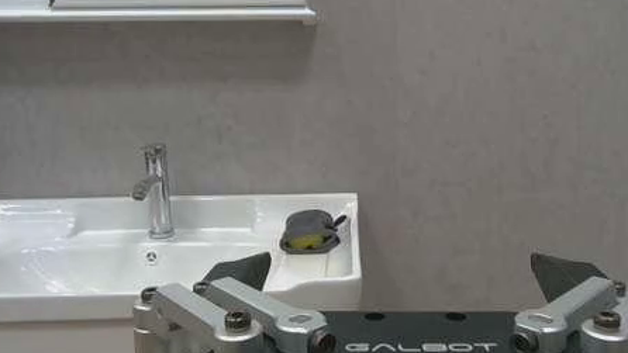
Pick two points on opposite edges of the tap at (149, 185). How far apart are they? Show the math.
Real size ≈ 18.5 cm
Endpoints: (146, 145), (155, 238)
Size in the image = √((155 − 146)² + (238 − 145)²) = 93 px
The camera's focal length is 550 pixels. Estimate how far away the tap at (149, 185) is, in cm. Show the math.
Distance = focal length × real size ÷ size in the image = 550 × 18.5 ÷ 93 = 109.4 cm
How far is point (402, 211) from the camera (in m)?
1.167
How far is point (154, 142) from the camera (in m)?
1.135
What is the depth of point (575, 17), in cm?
109.4
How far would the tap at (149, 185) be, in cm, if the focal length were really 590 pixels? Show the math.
Distance = focal length × real size ÷ size in the image = 590 × 18.5 ÷ 93 = 117.4 cm
